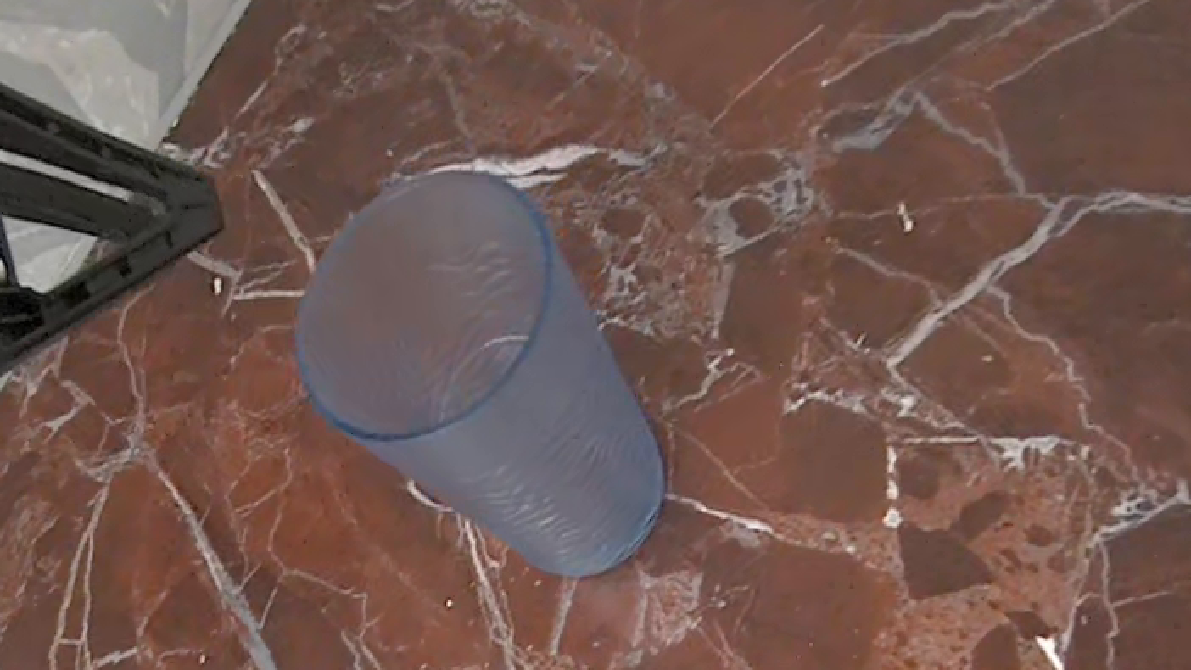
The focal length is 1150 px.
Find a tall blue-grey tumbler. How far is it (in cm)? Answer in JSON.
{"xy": [535, 419], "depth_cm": 32.3}
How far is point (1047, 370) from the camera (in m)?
0.389
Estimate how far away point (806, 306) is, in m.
0.435
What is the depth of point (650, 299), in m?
0.465
